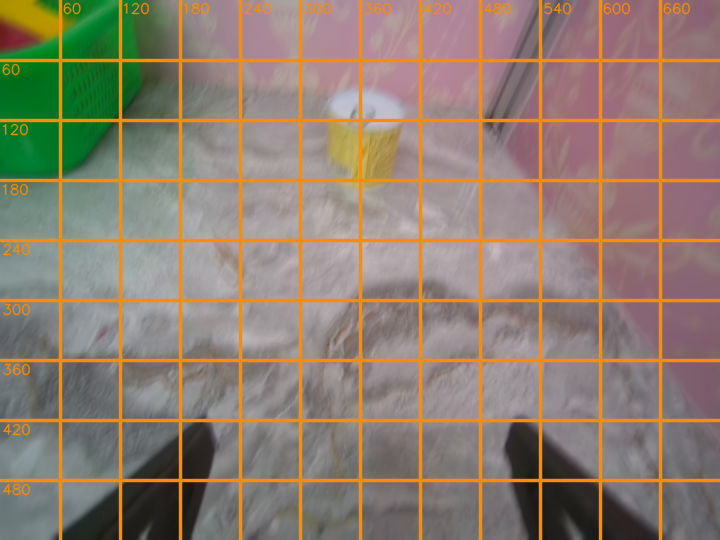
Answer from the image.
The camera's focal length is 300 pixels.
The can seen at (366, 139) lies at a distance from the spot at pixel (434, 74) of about 262 millimeters.
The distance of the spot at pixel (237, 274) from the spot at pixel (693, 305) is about 377 millimeters.
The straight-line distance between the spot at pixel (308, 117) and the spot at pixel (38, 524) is 391 millimeters.
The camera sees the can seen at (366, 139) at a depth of 270 millimeters.
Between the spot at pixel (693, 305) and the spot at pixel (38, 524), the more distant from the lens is the spot at pixel (693, 305).
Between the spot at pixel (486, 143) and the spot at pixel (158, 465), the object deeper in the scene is the spot at pixel (486, 143).
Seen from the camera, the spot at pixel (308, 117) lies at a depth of 388 millimeters.
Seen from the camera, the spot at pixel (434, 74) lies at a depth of 448 millimeters.
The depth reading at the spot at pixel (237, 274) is 225 millimeters.
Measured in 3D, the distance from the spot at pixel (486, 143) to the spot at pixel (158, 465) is 447 millimeters.
